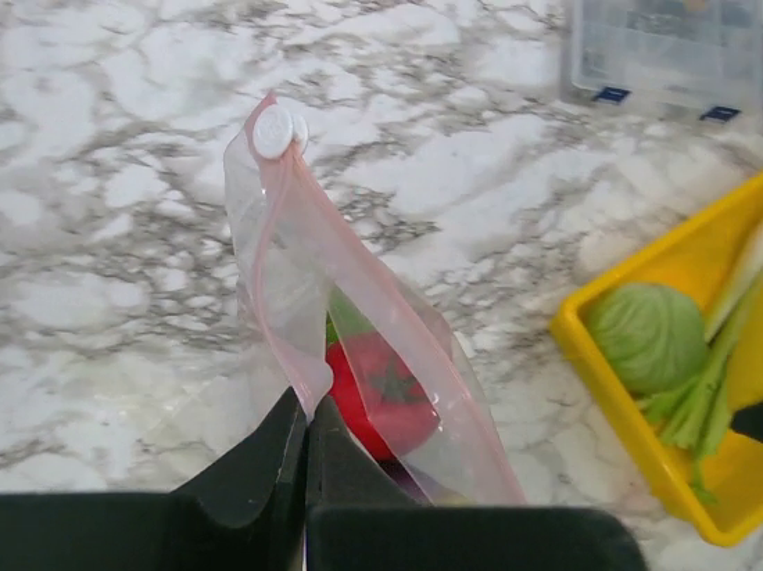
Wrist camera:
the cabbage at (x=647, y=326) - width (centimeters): 8.6
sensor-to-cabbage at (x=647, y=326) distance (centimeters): 44.2
